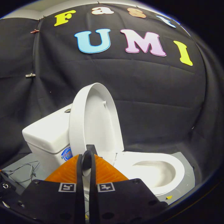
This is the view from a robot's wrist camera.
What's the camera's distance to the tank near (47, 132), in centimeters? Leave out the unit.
16.3

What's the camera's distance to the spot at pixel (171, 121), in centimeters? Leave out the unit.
85.8

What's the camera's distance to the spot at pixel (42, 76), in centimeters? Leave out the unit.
86.5

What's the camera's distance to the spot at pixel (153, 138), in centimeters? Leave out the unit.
95.2

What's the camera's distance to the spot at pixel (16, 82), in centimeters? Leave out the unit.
62.8

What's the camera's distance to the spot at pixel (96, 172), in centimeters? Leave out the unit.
9.1

